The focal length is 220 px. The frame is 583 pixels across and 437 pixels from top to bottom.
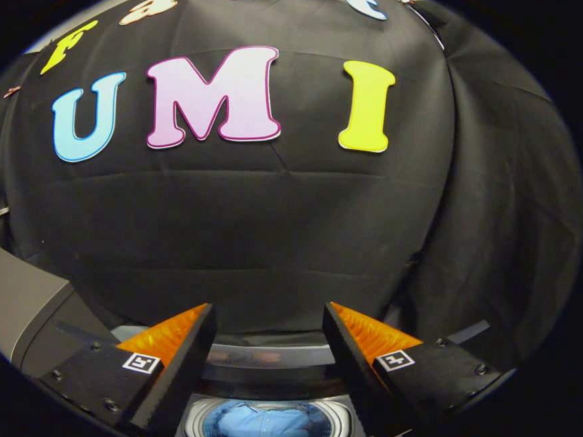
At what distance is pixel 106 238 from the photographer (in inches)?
20.84

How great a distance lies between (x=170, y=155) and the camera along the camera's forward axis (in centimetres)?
50.1

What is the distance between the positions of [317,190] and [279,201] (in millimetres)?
119

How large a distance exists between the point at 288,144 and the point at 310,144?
6.2 cm

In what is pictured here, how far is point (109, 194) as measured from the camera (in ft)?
1.59

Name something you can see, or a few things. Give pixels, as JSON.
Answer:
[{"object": "washing machine", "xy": [265, 365]}, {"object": "grey boxy block", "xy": [17, 301]}]

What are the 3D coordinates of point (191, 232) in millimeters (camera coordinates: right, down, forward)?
(-295, 50, 592)

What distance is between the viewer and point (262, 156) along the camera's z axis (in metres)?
0.57

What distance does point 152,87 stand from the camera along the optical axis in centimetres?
40.3

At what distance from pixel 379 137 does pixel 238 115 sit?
437mm

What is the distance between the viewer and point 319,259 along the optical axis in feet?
2.38

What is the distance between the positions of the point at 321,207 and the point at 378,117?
388mm

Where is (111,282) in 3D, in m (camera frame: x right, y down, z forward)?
(-0.691, 0.290, 0.584)

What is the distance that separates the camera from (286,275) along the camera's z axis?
2.339 ft

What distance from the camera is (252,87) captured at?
1.560ft
